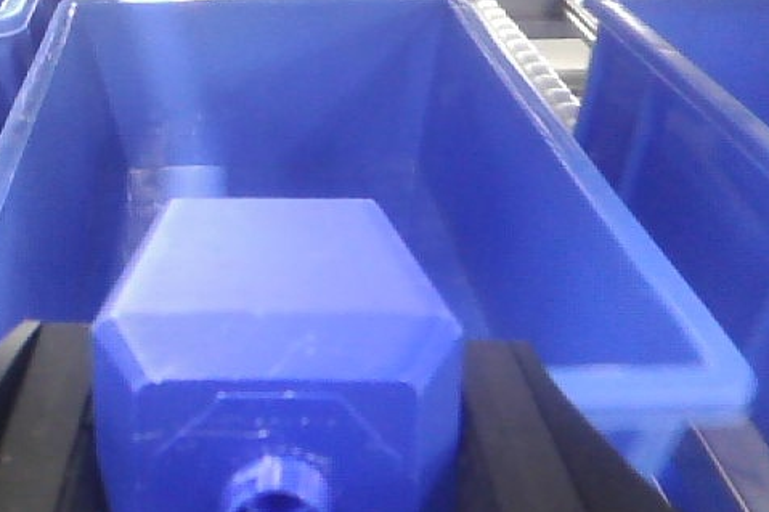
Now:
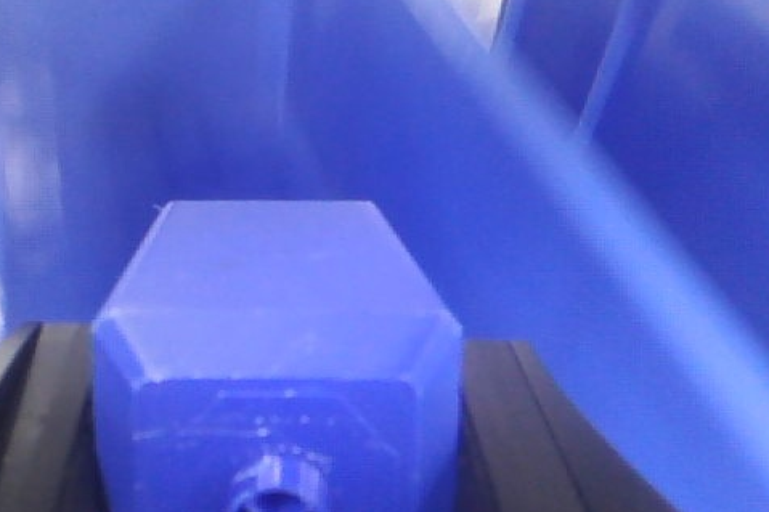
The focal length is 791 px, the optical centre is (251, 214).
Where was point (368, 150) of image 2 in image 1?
[466, 184]
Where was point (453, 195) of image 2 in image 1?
[510, 195]
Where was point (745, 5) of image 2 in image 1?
[701, 109]
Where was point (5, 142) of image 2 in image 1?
[228, 168]
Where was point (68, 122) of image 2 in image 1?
[269, 162]
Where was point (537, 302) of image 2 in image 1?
[545, 240]
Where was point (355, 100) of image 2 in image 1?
[462, 154]
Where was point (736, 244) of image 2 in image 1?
[698, 261]
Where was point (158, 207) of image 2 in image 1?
hidden
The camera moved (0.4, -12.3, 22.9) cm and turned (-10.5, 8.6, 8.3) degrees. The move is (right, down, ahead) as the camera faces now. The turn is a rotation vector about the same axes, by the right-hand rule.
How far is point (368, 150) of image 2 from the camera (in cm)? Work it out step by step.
Same point in image 1: (466, 184)
Lens distortion: small
Without the rotation = (466, 184) rotated by (10.5, -8.6, -8.3) degrees = (330, 17)
Shift in y = 17 - 150 = -133 px
Pixels from centre = 17 - 214 = -197 px
Depth = (focal length × move down - pixels from centre × move ahead) / shift = (791 × (-12.3) - (-197) × 22.9) / (-133) = (-9729.3 - (-4511.3)) / (-133) = -5218 / (-133) = 39.2 cm
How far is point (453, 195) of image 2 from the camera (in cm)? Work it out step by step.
Same point in image 1: (510, 195)
Lens distortion: small
Without the rotation = (510, 195) rotated by (10.5, -8.6, -8.3) degrees = (373, 23)
Shift in y = 23 - 195 = -172 px
Pixels from centre = 23 - 214 = -191 px
Depth = (focal length × move down - pixels from centre × move ahead) / shift = (791 × (-12.3) - (-191) × 22.9) / (-172) = (-9729.3 - (-4373.9)) / (-172) = -5355.4 / (-172) = 31.1 cm
